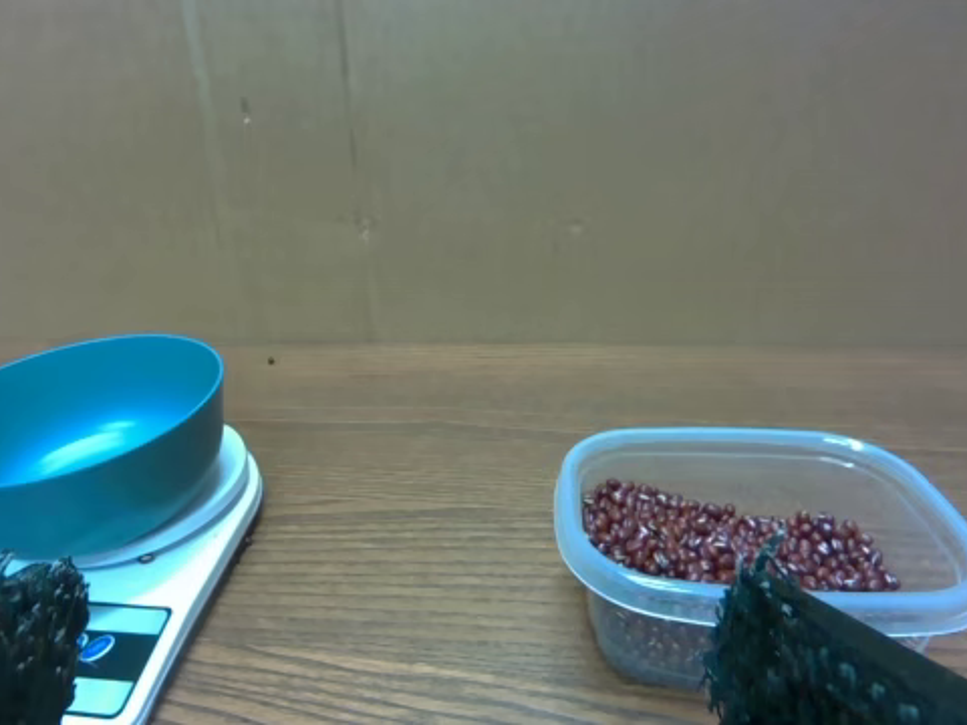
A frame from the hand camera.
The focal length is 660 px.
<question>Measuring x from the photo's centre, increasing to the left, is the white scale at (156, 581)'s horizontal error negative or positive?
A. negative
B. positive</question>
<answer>B</answer>
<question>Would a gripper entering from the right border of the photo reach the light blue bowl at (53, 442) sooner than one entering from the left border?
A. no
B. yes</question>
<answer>A</answer>
